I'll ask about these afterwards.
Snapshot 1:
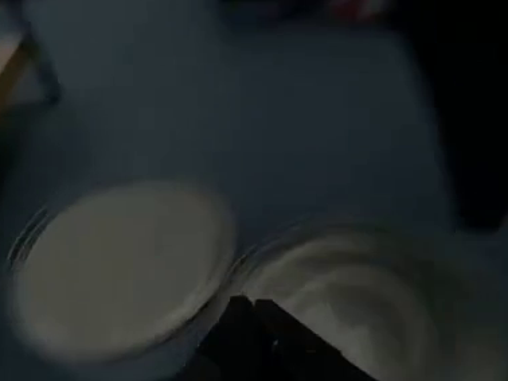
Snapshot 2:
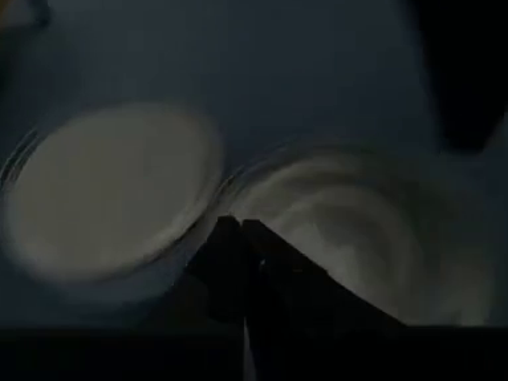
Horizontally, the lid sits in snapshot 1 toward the left.
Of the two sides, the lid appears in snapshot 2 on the left.
